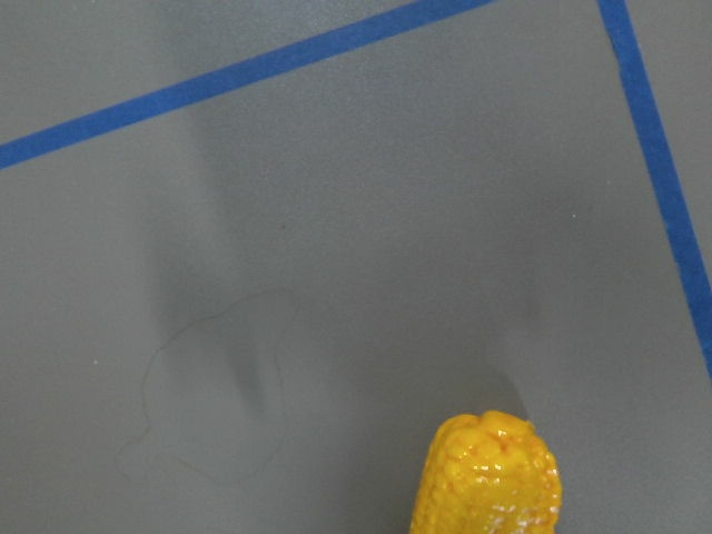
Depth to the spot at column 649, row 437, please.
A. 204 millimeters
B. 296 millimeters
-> A. 204 millimeters
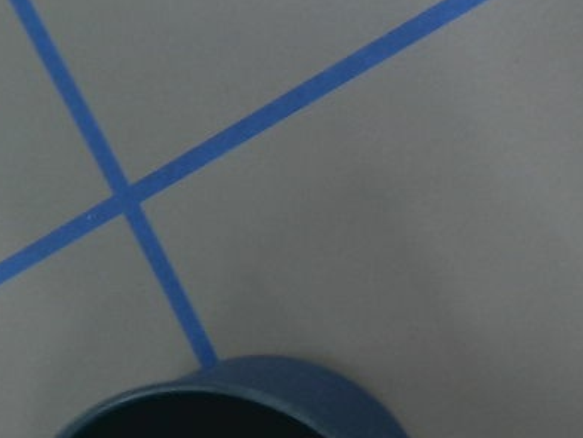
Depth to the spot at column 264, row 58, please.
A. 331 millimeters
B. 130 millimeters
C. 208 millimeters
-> A. 331 millimeters
